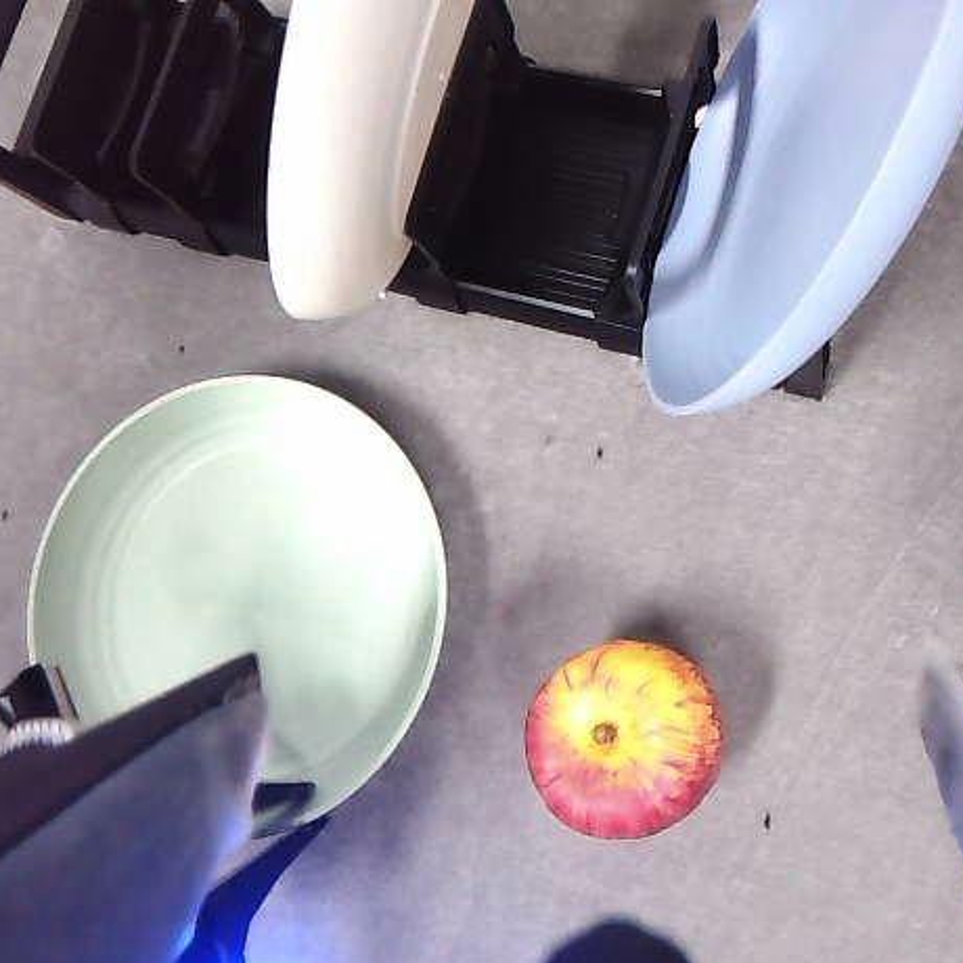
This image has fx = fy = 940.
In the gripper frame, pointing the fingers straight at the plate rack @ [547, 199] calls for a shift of 0.9 inches to the left and 1.8 inches up.
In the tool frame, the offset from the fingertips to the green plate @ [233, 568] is 6.6 inches to the left, 4.5 inches down and 10.9 inches forward.
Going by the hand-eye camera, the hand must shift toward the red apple down.
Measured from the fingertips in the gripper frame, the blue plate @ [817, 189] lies 2.9 inches to the right, 2.1 inches up and 8.7 inches forward.
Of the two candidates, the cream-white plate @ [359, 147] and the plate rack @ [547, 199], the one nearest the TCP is the cream-white plate.
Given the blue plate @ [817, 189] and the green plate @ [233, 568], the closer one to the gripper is the blue plate.
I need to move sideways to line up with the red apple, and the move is 0.4 inches to the right.
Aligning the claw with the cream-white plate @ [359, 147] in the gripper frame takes 2.8 inches to the left and 2.7 inches up.
